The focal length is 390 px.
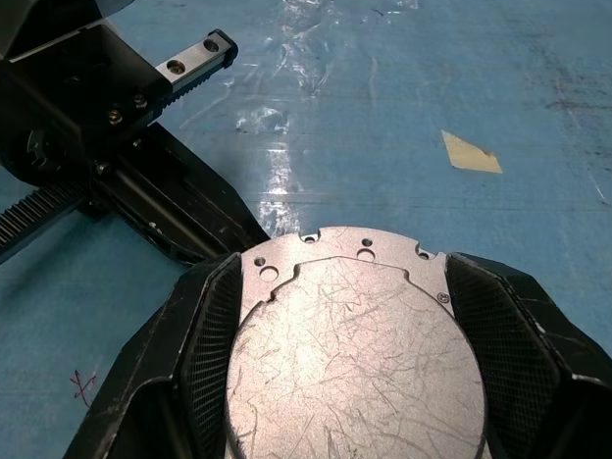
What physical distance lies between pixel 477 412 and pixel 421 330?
0.019 m

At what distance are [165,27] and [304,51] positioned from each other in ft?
0.300

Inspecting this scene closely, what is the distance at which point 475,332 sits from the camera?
0.277 ft

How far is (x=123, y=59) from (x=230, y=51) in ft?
0.171

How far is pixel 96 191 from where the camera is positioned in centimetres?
12.9

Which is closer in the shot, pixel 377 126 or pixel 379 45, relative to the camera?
pixel 377 126

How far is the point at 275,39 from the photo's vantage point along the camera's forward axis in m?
0.240

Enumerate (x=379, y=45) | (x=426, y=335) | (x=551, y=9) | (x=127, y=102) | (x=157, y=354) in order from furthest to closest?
(x=551, y=9) > (x=379, y=45) > (x=127, y=102) > (x=426, y=335) > (x=157, y=354)

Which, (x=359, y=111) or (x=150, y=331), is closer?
(x=150, y=331)

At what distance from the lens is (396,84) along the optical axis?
22.0cm

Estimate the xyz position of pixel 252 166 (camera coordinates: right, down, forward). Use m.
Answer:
(-0.024, -0.029, 0.176)

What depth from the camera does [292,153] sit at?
182 mm

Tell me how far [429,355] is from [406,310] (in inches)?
0.43

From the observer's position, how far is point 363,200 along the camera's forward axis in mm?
168

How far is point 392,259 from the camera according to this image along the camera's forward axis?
0.102m

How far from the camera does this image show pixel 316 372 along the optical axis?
7.8cm

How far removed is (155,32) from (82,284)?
7.02 inches

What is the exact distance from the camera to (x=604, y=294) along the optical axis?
0.489 feet

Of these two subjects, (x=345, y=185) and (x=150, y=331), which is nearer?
(x=150, y=331)

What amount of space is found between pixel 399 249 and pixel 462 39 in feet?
0.712

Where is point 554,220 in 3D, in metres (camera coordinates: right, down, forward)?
(0.108, -0.004, 0.169)

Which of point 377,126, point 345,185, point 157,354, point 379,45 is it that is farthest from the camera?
point 379,45

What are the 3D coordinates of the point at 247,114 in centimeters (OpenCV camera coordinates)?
(-3.0, -5.8, 19.6)
